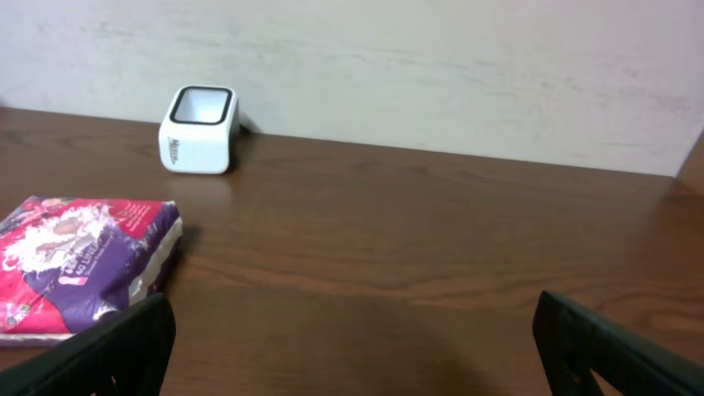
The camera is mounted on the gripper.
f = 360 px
Say how far the tool tip is from the packet at pixel x=76, y=259. A rough figure will do.
The distance from the fingertips to the packet at pixel x=76, y=259 is 24 centimeters.
If the gripper moves 58 centimeters in the direction it points, is it still short of the scanner at pixel x=198, y=130, or not? (yes/no)
no
Horizontally speaking, is the scanner at pixel x=198, y=130 right of the tool tip? (yes/no)
no
